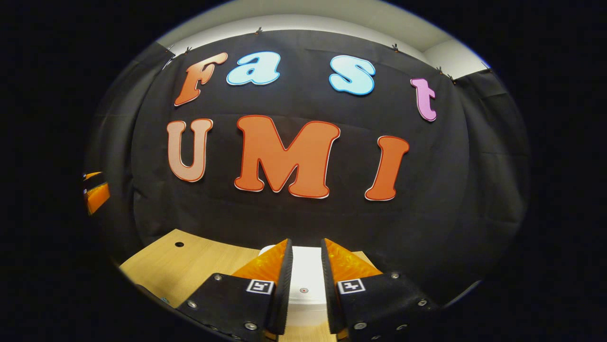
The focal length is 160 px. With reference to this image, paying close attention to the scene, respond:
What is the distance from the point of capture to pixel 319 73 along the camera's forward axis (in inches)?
16.11

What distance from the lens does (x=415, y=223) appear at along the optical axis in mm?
548

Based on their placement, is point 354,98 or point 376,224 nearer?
point 354,98

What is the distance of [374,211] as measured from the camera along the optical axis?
54.1 cm

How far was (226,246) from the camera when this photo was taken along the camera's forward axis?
600 mm

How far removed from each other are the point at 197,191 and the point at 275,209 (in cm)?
35.9

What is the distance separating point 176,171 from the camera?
0.507m

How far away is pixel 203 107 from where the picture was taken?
17.24 inches

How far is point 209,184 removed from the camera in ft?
1.689

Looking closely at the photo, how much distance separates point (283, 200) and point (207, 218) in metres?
0.396

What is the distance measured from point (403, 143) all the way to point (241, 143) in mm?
577

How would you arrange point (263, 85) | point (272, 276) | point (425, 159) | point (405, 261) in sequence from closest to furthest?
point (272, 276) → point (263, 85) → point (425, 159) → point (405, 261)

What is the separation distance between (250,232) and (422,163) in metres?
0.794

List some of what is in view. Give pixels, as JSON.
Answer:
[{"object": "table", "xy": [189, 265]}]

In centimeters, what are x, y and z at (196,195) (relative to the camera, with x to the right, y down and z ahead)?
(-47.5, 10.0, 53.4)

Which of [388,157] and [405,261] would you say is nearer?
[388,157]

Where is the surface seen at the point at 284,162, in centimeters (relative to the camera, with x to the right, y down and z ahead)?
(-6.6, -4.8, 47.6)

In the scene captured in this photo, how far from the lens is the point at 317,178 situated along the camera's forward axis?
19.33 inches
